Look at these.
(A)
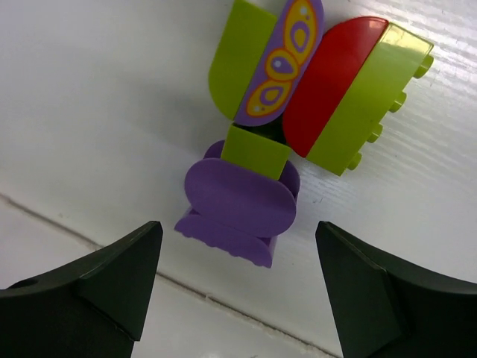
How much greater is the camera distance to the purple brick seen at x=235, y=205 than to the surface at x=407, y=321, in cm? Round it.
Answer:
9 centimetres
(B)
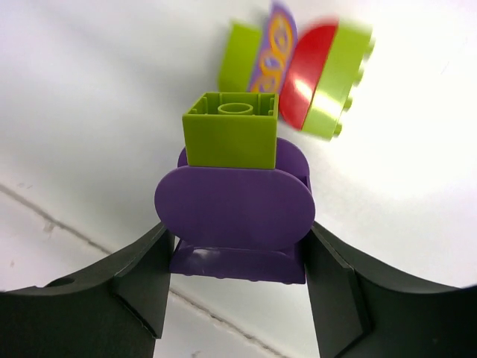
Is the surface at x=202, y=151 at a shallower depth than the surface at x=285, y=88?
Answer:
Yes
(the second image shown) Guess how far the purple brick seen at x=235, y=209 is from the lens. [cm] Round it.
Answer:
11 centimetres
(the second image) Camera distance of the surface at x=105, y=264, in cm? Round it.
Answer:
9 centimetres
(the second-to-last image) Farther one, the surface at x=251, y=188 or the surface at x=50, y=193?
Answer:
The surface at x=50, y=193
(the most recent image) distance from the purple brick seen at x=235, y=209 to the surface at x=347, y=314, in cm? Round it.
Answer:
5 centimetres
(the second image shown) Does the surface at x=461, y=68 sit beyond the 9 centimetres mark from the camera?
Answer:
Yes
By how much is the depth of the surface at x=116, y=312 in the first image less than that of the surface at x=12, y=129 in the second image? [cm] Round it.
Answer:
13 centimetres
